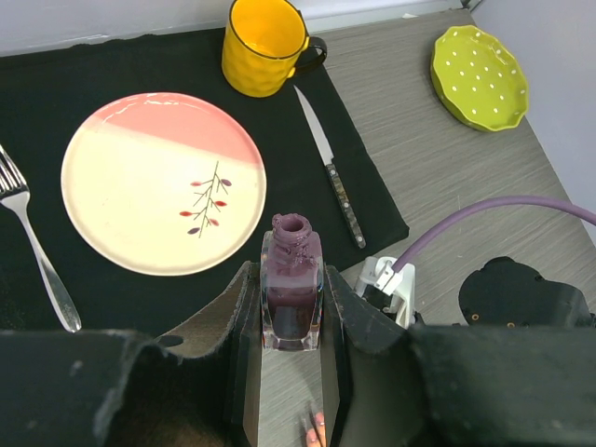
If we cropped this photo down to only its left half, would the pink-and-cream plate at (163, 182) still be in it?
yes
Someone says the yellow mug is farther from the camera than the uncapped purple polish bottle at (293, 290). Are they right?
yes
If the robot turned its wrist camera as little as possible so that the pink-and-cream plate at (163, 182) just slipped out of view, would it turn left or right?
right
